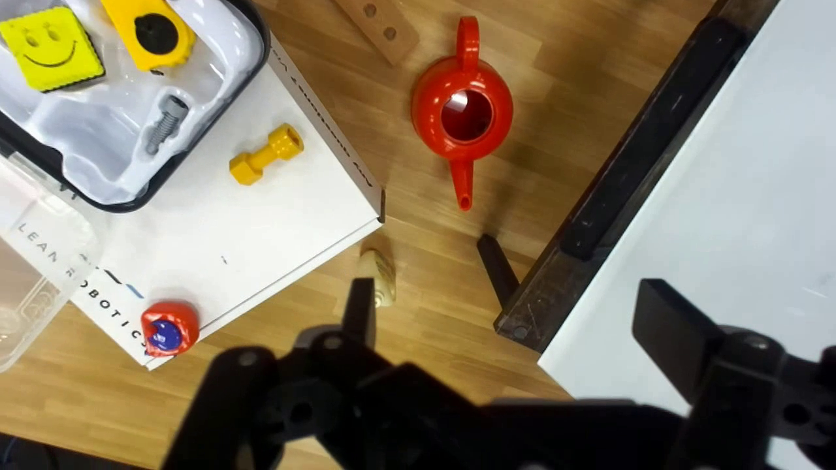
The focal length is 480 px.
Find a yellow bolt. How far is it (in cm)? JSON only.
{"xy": [285, 145], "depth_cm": 42.9}
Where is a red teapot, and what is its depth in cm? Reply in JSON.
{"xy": [462, 105], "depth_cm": 48.7}
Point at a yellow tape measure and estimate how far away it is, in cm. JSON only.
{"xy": [155, 33], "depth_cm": 37.2}
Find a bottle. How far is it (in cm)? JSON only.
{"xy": [375, 266], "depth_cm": 57.3}
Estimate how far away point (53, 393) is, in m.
0.69
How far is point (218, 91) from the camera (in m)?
0.39
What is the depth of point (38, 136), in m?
0.39
